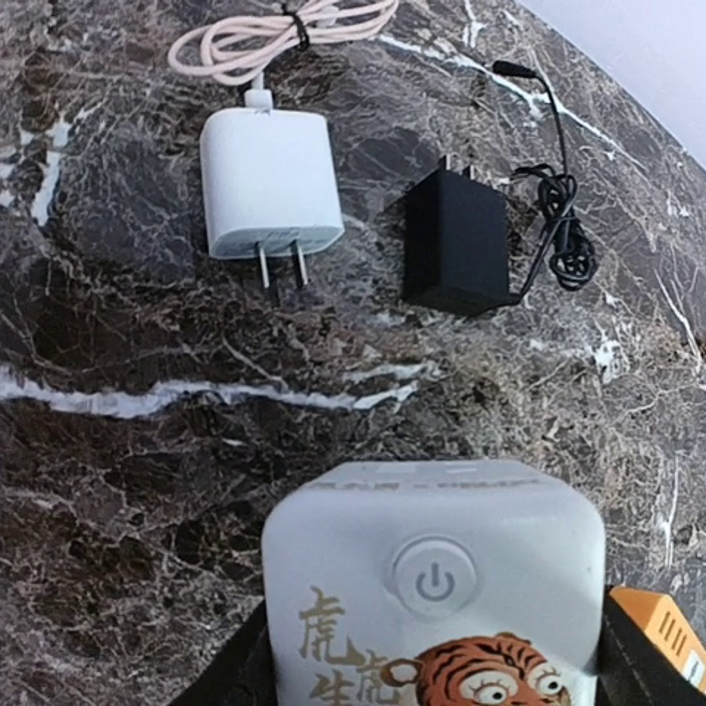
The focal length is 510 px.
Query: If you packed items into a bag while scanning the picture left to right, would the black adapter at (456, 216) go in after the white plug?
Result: Yes
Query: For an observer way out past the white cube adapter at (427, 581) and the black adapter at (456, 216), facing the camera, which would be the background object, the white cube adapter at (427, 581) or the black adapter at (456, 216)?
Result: The white cube adapter
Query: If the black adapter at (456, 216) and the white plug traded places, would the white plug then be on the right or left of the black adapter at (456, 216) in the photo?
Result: Right
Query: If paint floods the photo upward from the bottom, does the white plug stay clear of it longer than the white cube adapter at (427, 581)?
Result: Yes
